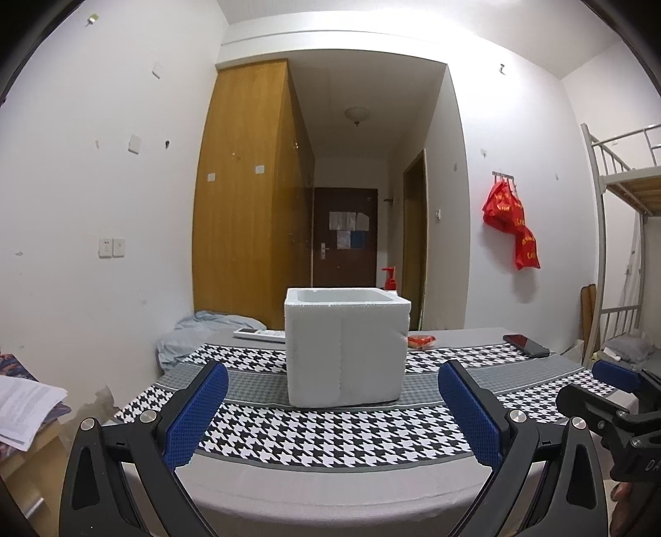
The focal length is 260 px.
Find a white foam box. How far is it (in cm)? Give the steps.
Location: (346, 349)
Edge pixels: (285, 348), (407, 348)
Span in the image = 407 - 285 = 122 px
Physical span ≈ 17.5 cm
Depth = focal length × physical span / span in the image = 260 × 17.5 / 122 = 37.3 cm
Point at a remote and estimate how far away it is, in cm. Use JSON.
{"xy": [260, 333], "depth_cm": 65.1}
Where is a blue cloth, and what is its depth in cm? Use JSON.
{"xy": [198, 334], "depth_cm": 130.6}
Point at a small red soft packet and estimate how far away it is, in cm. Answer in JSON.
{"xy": [421, 341], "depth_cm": 59.4}
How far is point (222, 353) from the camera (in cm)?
54.5
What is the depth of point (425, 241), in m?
2.326
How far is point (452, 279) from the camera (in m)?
1.700
